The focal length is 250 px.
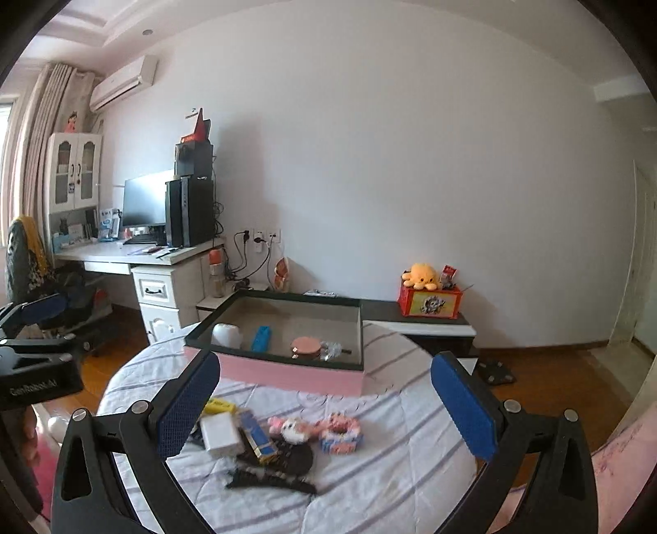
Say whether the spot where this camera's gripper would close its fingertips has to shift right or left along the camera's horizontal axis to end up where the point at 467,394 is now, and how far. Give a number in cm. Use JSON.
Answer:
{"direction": "right", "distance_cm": 4.9}

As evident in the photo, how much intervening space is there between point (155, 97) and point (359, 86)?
153.1 cm

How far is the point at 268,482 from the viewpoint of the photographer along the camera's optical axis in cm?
18.8

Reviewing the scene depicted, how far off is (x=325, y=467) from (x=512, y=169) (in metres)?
1.76

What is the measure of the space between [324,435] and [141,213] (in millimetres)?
1749

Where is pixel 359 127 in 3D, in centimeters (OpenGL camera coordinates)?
(19.7, 85.8, -121.4)

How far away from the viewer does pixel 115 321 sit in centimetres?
167.0

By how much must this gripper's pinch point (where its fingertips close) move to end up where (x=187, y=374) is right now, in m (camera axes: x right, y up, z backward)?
(-0.053, 0.002, 0.048)

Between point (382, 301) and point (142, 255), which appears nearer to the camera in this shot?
point (142, 255)

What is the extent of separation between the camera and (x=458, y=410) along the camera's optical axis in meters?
0.07

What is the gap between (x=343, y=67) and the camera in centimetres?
110.2

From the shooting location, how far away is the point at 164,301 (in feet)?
3.45

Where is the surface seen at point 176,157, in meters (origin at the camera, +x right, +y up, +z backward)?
(-0.789, 0.664, -1.073)

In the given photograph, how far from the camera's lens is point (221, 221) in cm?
145.4

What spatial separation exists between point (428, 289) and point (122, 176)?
7.707ft

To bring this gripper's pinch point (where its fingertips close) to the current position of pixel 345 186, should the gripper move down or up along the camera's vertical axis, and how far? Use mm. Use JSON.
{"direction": "up", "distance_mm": 559}

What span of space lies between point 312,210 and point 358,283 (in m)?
0.49

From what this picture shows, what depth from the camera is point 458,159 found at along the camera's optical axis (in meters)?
1.19

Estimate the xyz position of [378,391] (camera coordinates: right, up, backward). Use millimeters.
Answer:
(81, -162, -343)

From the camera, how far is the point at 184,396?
0.07 m

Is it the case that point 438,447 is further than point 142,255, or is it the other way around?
point 142,255

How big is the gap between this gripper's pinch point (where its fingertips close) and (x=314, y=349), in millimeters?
234

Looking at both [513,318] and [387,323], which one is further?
[513,318]

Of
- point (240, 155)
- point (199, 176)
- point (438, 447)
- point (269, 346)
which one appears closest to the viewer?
point (438, 447)

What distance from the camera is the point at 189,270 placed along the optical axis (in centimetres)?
114.5

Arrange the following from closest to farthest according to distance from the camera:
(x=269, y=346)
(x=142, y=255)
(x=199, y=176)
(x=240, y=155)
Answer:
(x=269, y=346) → (x=142, y=255) → (x=199, y=176) → (x=240, y=155)

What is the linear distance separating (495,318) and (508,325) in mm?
159
